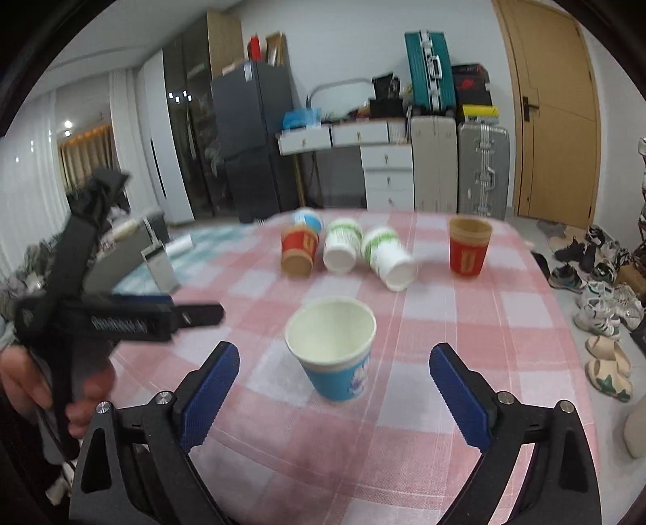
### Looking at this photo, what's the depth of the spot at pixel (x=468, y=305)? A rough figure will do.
~31 centimeters.

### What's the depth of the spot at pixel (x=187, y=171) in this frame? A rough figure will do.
~236 centimeters.

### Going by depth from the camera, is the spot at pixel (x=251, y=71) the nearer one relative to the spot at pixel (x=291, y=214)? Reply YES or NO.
NO.

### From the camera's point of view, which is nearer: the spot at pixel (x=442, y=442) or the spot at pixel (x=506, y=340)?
The spot at pixel (x=442, y=442).

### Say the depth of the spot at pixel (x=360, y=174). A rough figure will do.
~223 centimeters.

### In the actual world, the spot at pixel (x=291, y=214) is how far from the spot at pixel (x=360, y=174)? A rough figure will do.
~171 centimeters.

